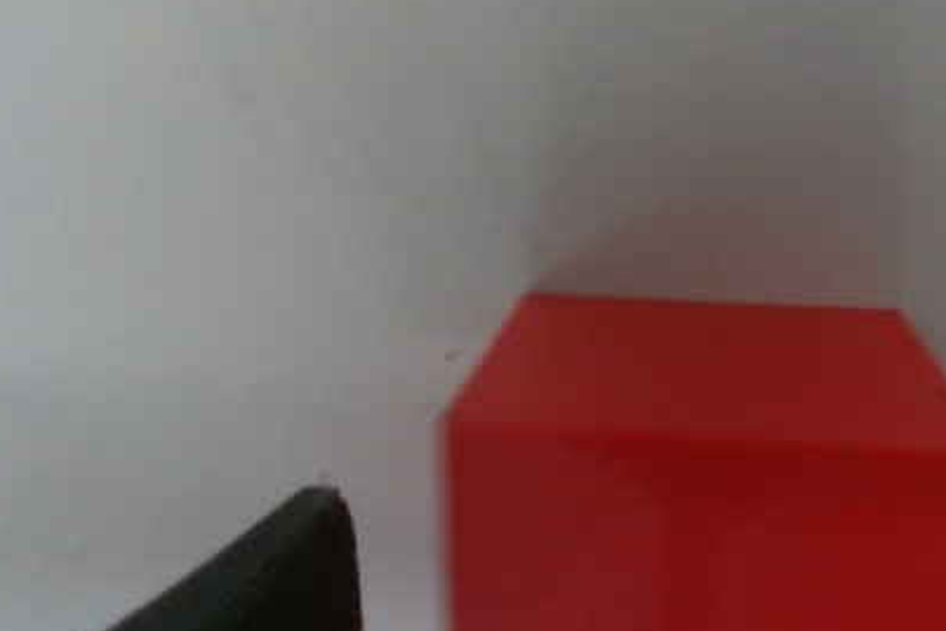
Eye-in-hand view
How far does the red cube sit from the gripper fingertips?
roughly 20 millimetres

